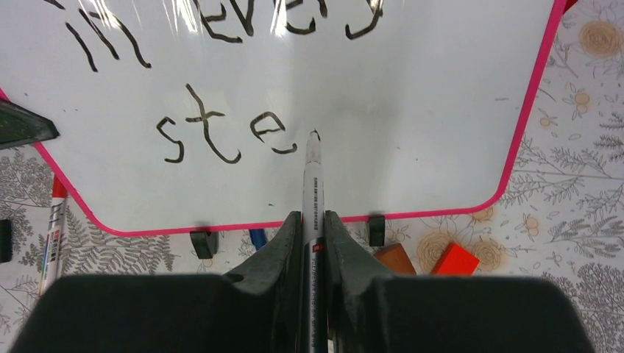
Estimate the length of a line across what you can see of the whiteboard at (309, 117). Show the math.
Physical size ≈ 32.7 cm
Opposite edges: (48, 117), (527, 117)
Size in the image = 527 − 48 = 479 px
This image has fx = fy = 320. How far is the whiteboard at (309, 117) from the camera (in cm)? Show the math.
Distance from the camera = focal length × physical size / size in the image = 320 × 32.7 / 479 = 21.8 cm
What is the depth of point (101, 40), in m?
0.185
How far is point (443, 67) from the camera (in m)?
0.193
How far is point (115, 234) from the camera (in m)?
0.282
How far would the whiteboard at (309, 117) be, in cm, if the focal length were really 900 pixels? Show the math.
Distance from the camera = focal length × physical size / size in the image = 900 × 32.7 / 479 = 61.4 cm
